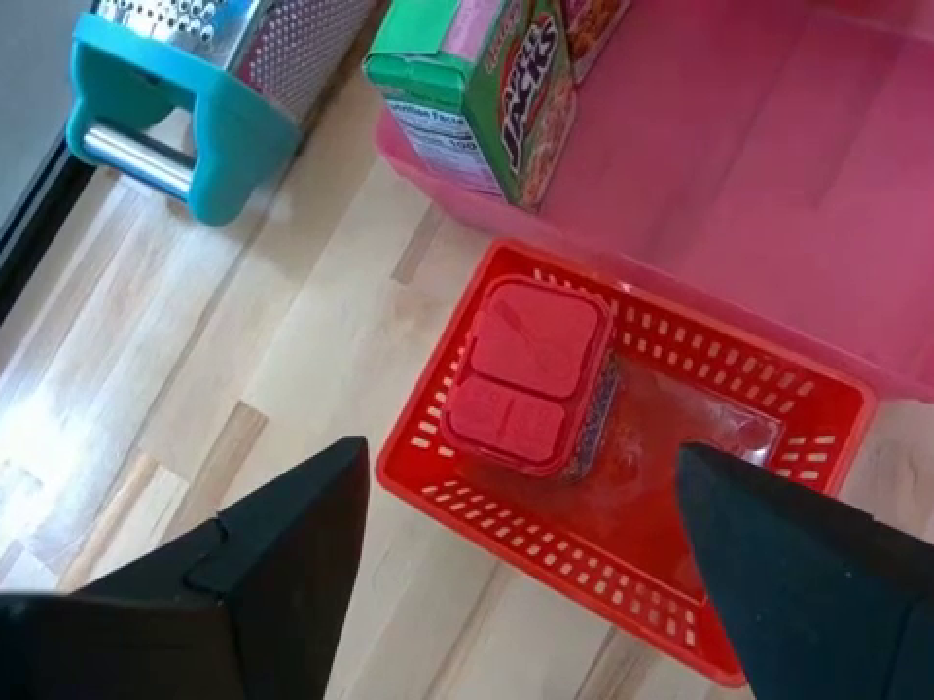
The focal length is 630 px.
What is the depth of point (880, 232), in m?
0.276
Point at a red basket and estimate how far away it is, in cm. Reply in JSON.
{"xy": [481, 514], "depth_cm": 25.8}
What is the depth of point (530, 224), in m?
0.275
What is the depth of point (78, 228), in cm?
40.0
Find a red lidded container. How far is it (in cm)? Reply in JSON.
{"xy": [520, 370], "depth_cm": 21.6}
